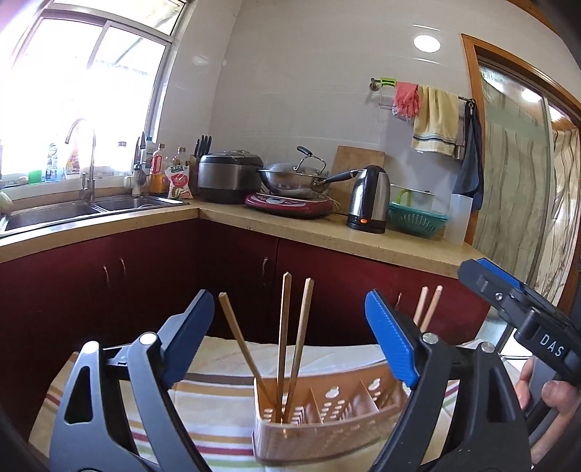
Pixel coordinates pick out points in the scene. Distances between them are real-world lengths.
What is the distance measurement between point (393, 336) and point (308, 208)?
29.09 inches

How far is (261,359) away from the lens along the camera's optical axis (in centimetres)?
39.2

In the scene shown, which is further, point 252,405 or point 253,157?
point 253,157

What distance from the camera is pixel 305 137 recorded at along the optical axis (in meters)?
1.165

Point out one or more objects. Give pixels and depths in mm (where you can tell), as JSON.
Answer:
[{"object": "striped cloth", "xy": [217, 399], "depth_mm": 263}, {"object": "dark red cabinets", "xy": [145, 272], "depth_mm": 610}, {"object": "utensil holder", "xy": [326, 428]}]

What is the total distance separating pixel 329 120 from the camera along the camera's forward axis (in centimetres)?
109.4

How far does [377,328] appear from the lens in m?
0.095

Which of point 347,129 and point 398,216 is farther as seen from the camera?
point 347,129

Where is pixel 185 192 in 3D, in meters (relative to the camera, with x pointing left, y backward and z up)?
(0.497, -0.966, 0.196)

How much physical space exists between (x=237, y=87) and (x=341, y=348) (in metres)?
1.608

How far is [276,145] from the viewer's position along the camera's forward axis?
124.3 centimetres

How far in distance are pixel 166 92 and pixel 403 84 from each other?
133.3 centimetres

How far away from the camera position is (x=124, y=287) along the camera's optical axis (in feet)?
1.750

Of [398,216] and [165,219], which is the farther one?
[398,216]

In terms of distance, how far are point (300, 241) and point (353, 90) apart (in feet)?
3.068

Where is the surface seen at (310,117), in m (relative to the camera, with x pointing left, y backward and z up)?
(-0.114, -1.133, 0.659)

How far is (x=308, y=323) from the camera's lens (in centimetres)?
68.8

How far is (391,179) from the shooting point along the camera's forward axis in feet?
3.346
